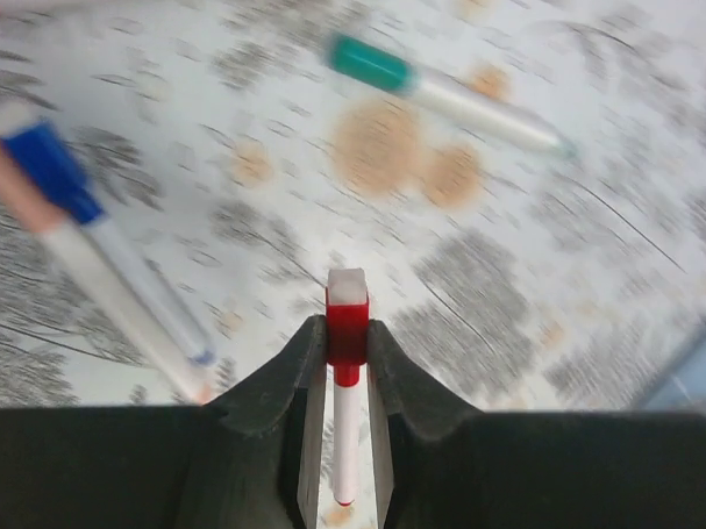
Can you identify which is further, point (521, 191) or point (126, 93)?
point (521, 191)

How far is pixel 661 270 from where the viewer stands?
0.280 meters

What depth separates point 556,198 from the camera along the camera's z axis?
0.728 ft

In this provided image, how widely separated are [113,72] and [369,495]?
0.826 ft

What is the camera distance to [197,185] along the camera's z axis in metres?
0.158

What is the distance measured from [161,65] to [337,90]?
0.190 ft

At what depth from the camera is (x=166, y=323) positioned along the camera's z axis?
0.175 meters

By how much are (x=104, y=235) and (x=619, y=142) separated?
0.230 m

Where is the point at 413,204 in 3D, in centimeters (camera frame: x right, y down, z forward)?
(2.6, -2.5, 19.3)

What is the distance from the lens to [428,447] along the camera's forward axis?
43 millimetres

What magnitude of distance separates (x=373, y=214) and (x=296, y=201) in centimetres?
3.4

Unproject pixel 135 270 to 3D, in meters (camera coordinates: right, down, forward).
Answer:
(-0.077, 0.002, 0.161)

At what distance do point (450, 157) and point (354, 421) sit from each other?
0.367 ft

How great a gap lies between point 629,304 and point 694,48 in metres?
0.144

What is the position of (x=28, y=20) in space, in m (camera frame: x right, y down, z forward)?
(-0.088, -0.066, 0.123)

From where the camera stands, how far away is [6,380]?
162 millimetres

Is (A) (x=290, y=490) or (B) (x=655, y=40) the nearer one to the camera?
(A) (x=290, y=490)

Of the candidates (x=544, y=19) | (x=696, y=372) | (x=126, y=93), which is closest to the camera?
(x=126, y=93)

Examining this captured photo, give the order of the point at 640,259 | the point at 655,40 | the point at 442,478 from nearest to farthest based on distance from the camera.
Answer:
the point at 442,478 < the point at 655,40 < the point at 640,259

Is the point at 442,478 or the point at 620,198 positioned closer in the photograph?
the point at 442,478

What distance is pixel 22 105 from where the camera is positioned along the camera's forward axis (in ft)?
0.428

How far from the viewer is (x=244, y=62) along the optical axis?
0.147m

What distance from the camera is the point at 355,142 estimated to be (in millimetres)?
172
